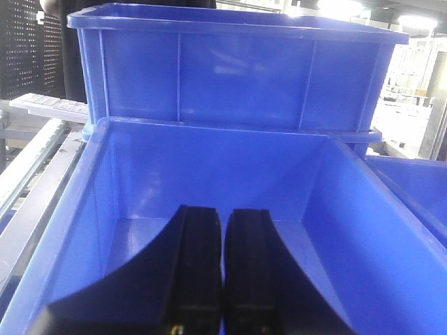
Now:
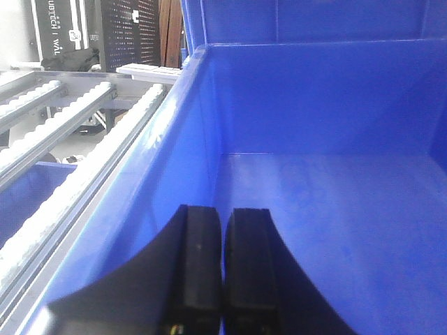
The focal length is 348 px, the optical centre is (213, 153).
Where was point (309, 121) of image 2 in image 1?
[204, 191]
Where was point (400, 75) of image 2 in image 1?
[279, 158]
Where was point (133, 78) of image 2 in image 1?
[30, 112]
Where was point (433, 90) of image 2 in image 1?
[305, 171]
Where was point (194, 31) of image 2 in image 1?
[96, 100]
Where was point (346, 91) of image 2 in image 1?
[236, 168]
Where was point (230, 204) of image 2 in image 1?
hidden
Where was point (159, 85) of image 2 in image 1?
[59, 120]
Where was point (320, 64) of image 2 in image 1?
[214, 145]
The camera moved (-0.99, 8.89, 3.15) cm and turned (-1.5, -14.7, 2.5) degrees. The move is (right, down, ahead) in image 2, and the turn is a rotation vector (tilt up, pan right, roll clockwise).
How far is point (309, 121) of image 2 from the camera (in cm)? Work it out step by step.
In image 1: (204, 191)
Lens distortion: small
Corrected for the turn = (204, 191) rotated by (1.5, 14.7, -2.5) degrees = (296, 181)
Parallax in y = 181 - 121 = 60 px
Pixels from centre = 181 - 153 = 28 px
Depth = (focal length * move down - pixels from centre * move ahead) / parallax = (348 * 8.89 - 28 * 3.15) / 60 = (3093.72 - 88.2) / 60 = 3005.52 / 60 = 50.1 cm
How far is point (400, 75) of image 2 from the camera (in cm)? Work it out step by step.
In image 1: (279, 158)
Lens distortion: small
Corrected for the turn = (279, 158) rotated by (1.5, 14.7, -2.5) degrees = (378, 144)
Parallax in y = 144 - 75 = 69 px
Pixels from centre = 144 - 153 = -9 px
Depth = (focal length * move down - pixels from centre * move ahead) / parallax = (348 * 8.89 - (-9) * 3.15) / 69 = (3093.72 - (-28.35)) / 69 = 3122.07 / 69 = 45.2 cm
